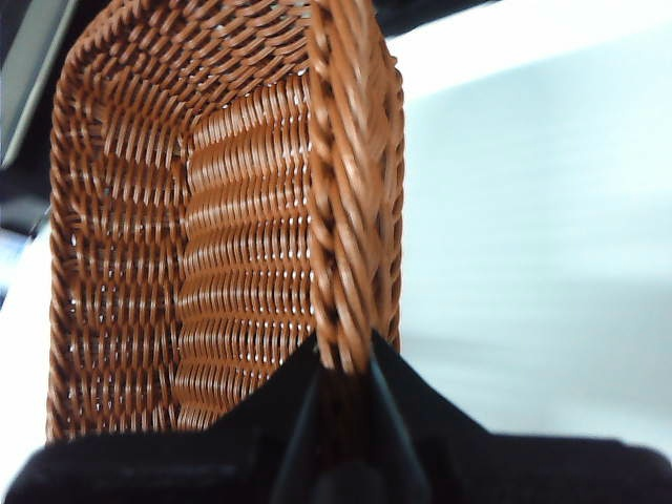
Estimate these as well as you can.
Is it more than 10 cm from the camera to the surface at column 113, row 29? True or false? True
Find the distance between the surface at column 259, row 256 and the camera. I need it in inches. 8.6 in
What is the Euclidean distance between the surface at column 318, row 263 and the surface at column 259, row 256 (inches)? 4.4 in
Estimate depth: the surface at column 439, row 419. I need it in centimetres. 8.4 cm
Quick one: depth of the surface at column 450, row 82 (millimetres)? 381 mm
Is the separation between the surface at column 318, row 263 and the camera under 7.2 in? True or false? True
